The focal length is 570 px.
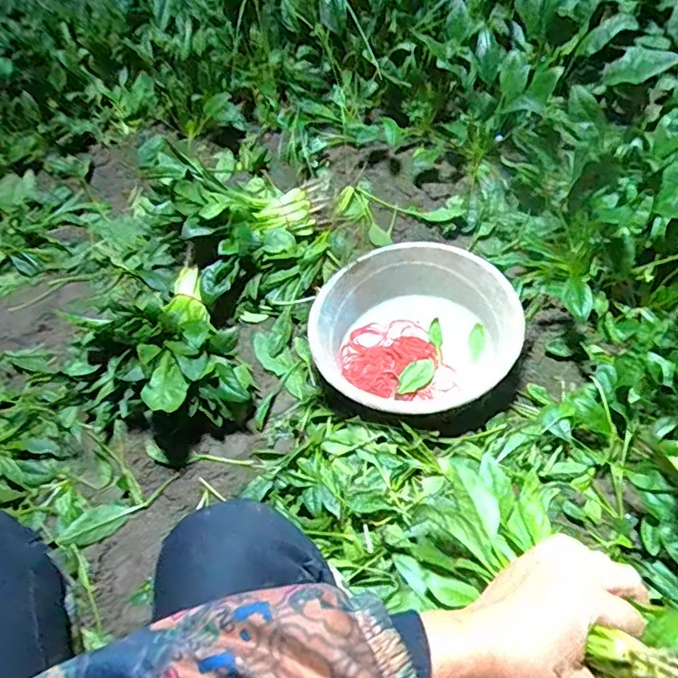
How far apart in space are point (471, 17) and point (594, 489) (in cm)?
88.4

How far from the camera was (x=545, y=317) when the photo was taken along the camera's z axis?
909mm

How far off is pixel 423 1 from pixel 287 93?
30.5 centimetres

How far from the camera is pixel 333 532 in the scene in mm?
738

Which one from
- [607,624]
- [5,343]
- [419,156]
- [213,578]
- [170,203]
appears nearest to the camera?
[607,624]

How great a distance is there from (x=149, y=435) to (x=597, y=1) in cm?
106.7

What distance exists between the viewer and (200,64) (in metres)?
1.12

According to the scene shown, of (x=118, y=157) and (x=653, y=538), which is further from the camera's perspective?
(x=118, y=157)

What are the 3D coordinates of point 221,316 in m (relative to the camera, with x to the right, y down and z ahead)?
(-0.193, -0.038, 0.931)

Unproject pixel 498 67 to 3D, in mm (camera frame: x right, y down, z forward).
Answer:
(289, -492, 1033)

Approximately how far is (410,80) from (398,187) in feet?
0.66

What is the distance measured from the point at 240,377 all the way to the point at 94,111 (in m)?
0.77

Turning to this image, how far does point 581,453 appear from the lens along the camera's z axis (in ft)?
2.56

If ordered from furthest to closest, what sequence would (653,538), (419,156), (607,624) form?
(419,156), (653,538), (607,624)

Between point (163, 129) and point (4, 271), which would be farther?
point (163, 129)

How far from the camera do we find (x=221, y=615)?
0.34m

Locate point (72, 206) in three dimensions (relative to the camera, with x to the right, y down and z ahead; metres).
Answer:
(-0.498, -0.249, 1.066)

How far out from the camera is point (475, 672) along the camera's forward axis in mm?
341

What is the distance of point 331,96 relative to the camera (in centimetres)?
112.4

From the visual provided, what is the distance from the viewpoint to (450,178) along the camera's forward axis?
3.584 feet

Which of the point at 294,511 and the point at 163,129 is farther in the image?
the point at 163,129

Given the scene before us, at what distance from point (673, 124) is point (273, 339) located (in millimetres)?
674

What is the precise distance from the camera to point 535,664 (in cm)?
33.9
